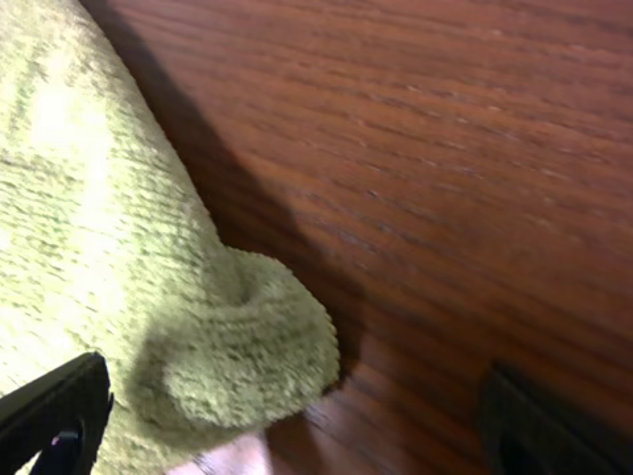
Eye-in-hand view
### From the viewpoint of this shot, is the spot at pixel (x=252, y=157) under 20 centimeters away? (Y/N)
Y

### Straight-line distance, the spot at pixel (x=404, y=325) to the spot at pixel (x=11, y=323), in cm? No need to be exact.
about 13 centimeters

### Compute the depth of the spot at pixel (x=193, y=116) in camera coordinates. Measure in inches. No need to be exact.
about 6 inches

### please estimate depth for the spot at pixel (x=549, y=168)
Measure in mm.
about 106 millimeters

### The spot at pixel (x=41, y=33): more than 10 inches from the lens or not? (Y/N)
N

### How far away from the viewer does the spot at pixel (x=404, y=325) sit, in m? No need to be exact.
about 0.11 meters

